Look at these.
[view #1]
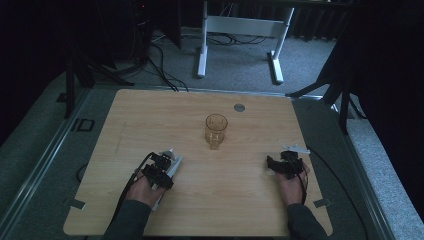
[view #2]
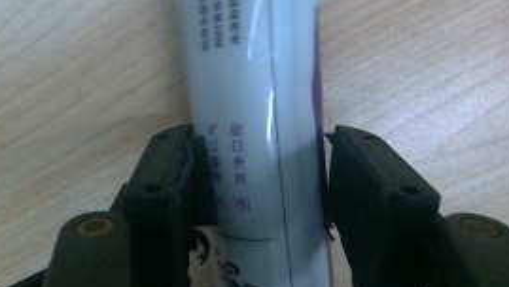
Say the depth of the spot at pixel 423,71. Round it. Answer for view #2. 12 cm
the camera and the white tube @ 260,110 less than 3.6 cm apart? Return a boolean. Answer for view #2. false
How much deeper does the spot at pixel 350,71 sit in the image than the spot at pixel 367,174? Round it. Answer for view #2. 4 cm
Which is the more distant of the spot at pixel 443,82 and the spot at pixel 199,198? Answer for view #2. the spot at pixel 443,82
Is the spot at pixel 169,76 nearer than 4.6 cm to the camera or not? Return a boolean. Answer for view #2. false
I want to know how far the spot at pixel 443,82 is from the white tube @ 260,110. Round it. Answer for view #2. 7 cm
